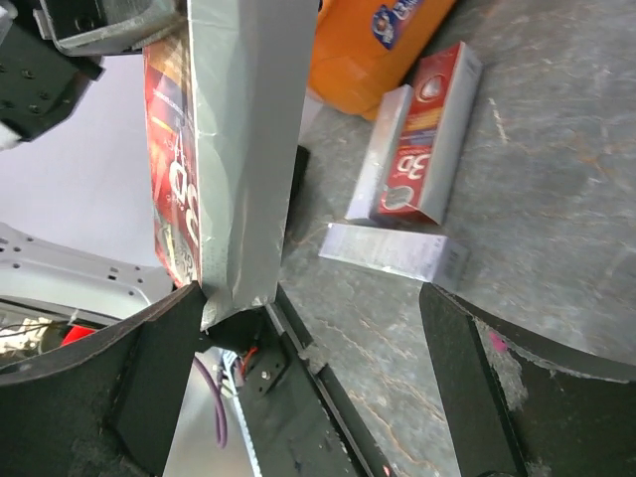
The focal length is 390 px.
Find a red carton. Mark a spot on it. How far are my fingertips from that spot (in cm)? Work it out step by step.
Where the fingertips would meet: pixel (311, 293), depth ≈ 14.9 cm
Red carton: pixel (418, 183), depth ≈ 38.0 cm
Ahead = object depth - fingertip depth = 38.0 - 14.9 = 23.1 cm
Right of the fingertips ≈ 10.2 cm
Down from the fingertips ≈ -7.6 cm
Total distance = √(ahead² + right² + down²) = √(23.1² + 10.2² + (-7.6)²) = 26.4 cm
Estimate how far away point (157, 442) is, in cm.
10.7
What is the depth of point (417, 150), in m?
0.399
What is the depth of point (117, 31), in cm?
11.4
